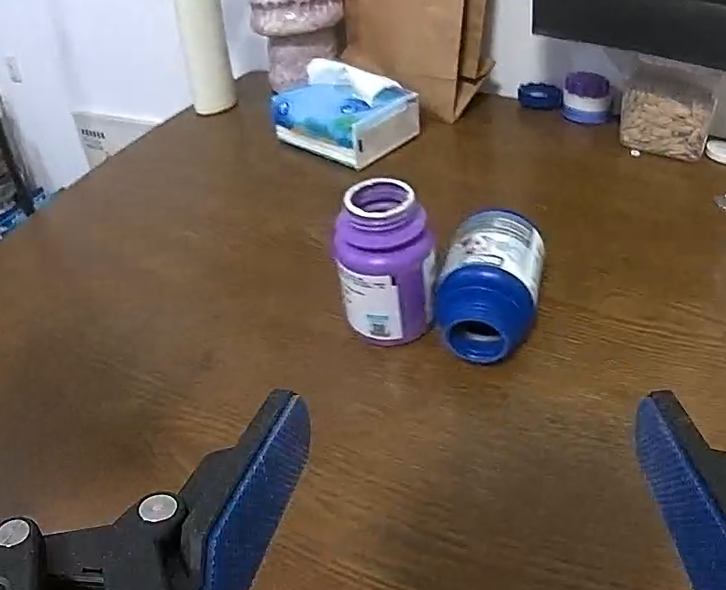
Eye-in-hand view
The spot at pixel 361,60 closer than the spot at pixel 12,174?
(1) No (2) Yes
2
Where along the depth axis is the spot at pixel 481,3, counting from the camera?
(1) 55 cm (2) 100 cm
1
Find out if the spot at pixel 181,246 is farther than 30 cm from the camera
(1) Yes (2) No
1
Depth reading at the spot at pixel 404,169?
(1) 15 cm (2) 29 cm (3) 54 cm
3
